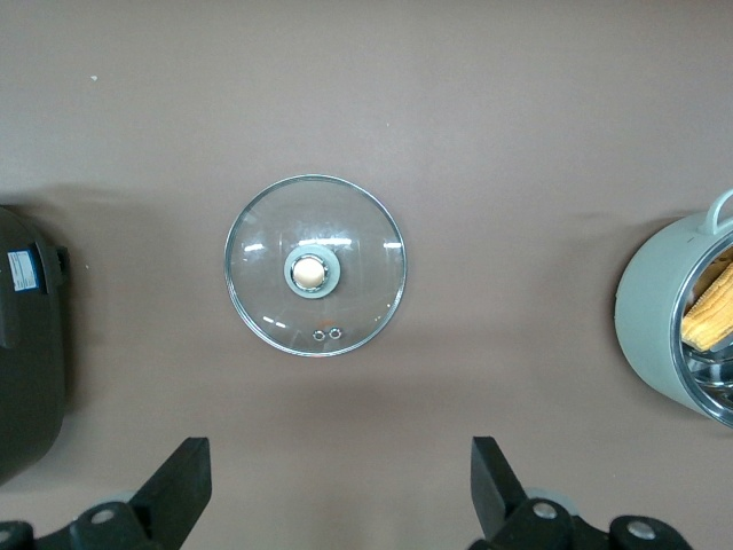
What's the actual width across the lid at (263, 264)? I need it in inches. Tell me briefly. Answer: Edge to edge, the lid at (263, 264) spans 9.4 in.
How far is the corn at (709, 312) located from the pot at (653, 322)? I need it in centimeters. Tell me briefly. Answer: From the corn at (709, 312) to the pot at (653, 322) it is 8.2 cm.
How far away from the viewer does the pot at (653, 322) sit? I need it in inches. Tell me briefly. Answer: In this image, the depth of the pot at (653, 322) is roughly 19.3 in.
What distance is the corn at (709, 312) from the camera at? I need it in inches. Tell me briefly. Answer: Looking through the camera, the corn at (709, 312) is about 20.1 in away.
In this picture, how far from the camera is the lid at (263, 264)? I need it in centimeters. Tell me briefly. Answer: The range from the camera to the lid at (263, 264) is 58.5 cm.
